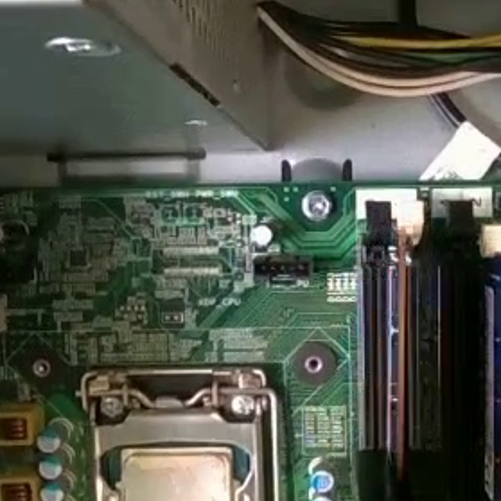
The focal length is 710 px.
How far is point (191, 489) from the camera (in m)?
0.194
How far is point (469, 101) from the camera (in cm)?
20.0
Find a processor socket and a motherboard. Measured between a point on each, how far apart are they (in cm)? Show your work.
Processor socket: pixel (187, 465), depth ~ 19.3 cm
Motherboard: pixel (31, 386), depth ~ 19.5 cm
Offset across the image ~ 4.9 cm
Depth offset = 19.5 - 19.3 = 0.2 cm
Straight-line distance = sqrt(offset across the image**2 + depth offset**2) = sqrt(4.9**2 + 0.2**2) = 4.9 cm
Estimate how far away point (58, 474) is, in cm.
19.0
